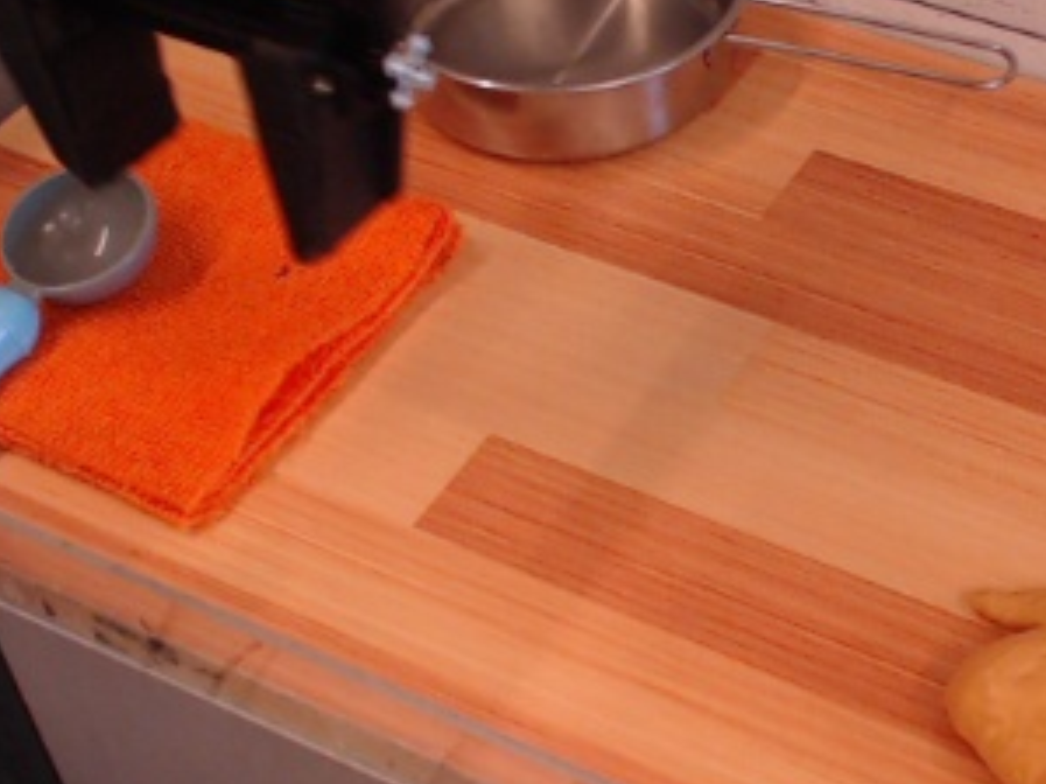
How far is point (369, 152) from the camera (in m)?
0.40
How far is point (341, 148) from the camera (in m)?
0.39
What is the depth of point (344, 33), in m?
0.36
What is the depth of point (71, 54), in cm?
40.2
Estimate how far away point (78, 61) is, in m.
0.41
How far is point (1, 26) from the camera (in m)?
0.39
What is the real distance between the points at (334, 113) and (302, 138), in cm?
0.7
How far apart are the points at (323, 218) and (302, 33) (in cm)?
3.8
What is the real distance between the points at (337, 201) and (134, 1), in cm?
5.0
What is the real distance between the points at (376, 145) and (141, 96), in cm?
5.9
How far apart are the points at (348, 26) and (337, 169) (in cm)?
3.7
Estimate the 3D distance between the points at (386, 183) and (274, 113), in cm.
3.8
